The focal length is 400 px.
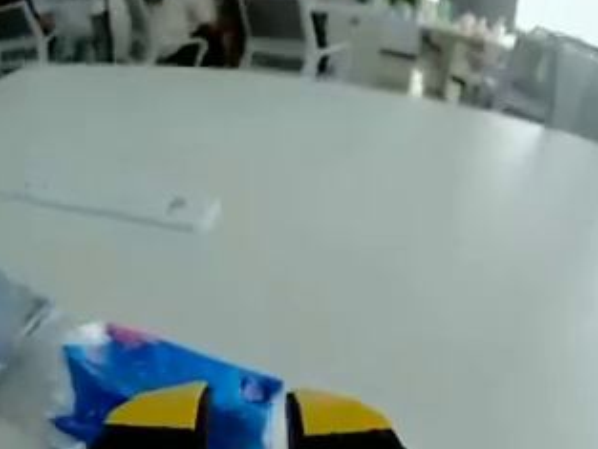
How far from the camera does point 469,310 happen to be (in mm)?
340

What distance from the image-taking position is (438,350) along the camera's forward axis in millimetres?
301

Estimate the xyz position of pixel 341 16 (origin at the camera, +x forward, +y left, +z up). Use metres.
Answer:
(2.597, -0.333, 1.463)

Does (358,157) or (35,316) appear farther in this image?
(358,157)

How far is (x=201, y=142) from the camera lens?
0.556 meters

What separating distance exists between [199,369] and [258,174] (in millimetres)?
296

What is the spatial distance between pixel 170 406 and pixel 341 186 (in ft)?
1.384

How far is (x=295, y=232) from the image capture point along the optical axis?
40.9 cm

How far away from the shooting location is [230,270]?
1.150 ft

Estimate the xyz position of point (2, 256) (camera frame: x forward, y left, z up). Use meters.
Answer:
(0.316, 0.284, -0.034)

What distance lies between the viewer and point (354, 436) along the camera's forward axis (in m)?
0.082

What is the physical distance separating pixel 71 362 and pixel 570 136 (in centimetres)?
111.1

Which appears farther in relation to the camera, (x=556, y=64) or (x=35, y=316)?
(x=556, y=64)

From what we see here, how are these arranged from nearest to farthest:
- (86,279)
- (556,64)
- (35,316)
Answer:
(35,316) → (86,279) → (556,64)

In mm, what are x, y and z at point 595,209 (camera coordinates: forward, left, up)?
(540, -494, 20)

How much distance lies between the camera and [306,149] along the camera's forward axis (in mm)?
570

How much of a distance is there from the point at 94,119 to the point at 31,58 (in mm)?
2334

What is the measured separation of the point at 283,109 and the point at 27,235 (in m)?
0.485

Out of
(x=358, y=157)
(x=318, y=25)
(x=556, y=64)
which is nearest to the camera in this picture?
(x=358, y=157)

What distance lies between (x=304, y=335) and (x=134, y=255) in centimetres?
17.3

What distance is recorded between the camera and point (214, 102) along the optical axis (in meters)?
0.708

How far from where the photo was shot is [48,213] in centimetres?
38.4

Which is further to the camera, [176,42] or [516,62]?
[176,42]
